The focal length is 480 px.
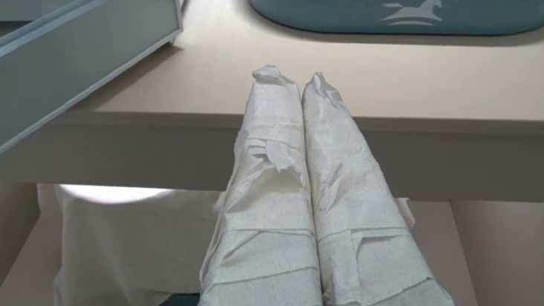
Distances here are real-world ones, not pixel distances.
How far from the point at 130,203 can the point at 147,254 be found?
9.7 centimetres

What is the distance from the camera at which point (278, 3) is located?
1.592ft

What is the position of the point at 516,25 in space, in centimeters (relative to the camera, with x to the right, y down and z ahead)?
(23.8, -12.5, 47.0)

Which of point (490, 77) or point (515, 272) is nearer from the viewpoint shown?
point (490, 77)

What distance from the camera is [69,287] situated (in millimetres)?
754

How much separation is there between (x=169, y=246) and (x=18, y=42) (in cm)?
43.4

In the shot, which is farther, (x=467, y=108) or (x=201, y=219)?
(x=201, y=219)

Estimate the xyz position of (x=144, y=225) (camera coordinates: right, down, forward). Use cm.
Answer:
(-18.4, 10.3, 68.8)

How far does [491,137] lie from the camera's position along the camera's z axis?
1.311ft

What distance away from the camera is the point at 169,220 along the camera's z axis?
0.68 metres

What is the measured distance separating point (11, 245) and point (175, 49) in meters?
0.62

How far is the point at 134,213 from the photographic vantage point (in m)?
0.68

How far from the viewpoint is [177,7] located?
0.45 meters

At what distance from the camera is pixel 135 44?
1.390 feet

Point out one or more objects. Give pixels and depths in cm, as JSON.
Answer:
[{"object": "blue tray", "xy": [412, 0], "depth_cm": 45.3}]

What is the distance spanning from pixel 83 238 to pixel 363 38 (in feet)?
1.64

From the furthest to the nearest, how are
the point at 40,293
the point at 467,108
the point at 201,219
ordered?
1. the point at 40,293
2. the point at 201,219
3. the point at 467,108

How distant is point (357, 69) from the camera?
1.437 feet
